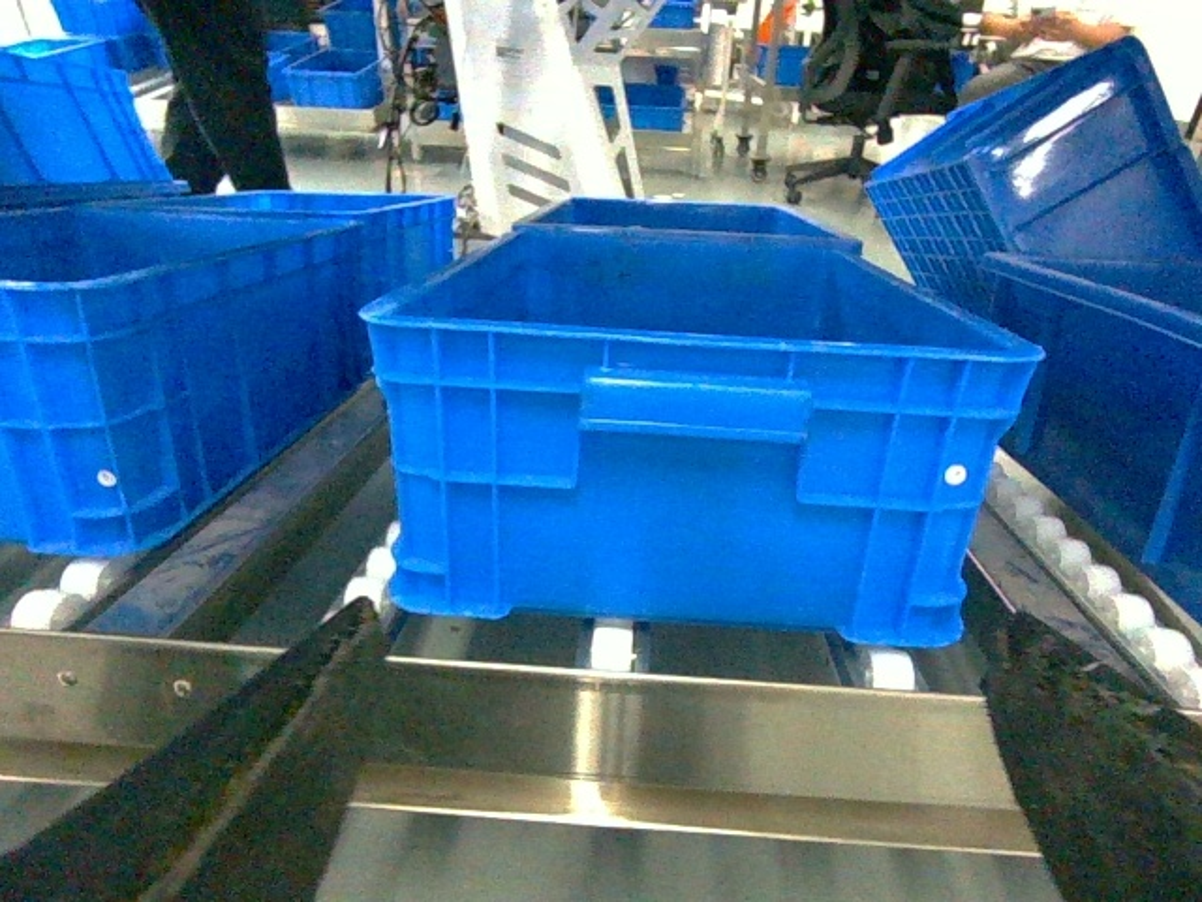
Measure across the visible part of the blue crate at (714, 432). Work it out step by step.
Actual span ≈ 28.8 cm
Edges: (389, 410), (992, 451)
Span in the image = √((992 - 389)² + (451 - 410)²) = 604 px
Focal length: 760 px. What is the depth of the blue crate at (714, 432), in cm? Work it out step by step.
Distance from the camera = focal length × actual span / span in the image = 760 × 28.8 / 604 = 36.2 cm
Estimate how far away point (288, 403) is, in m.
0.61
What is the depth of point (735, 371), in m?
0.34
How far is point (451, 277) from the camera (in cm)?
47.9
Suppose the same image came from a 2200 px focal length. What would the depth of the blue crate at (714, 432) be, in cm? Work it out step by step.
Distance from the camera = focal length × actual span / span in the image = 2200 × 28.8 / 604 = 104.9 cm
